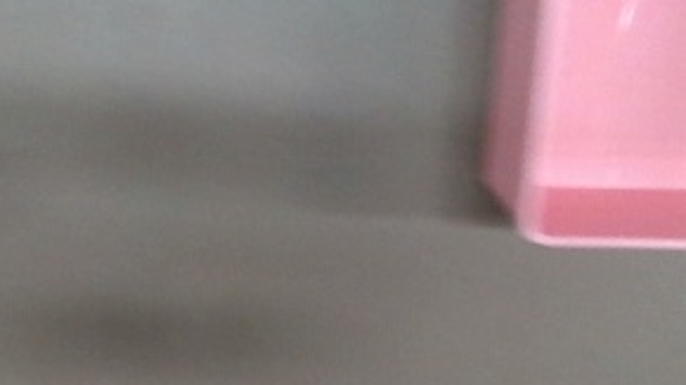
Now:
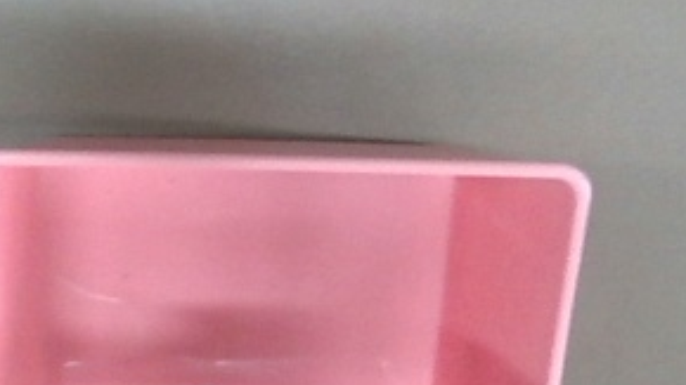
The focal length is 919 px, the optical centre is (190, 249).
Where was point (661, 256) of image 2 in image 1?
out of view
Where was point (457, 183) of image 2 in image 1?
out of view
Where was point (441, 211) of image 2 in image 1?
out of view
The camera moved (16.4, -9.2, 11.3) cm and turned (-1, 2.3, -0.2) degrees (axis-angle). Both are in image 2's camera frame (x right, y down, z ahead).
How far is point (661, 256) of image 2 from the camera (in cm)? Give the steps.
Match in image 1: out of view, so can't triangulate
Depth ≈ 29.4 cm
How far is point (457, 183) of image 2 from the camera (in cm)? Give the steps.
Match in image 1: out of view, so can't triangulate
Depth ≈ 27.8 cm
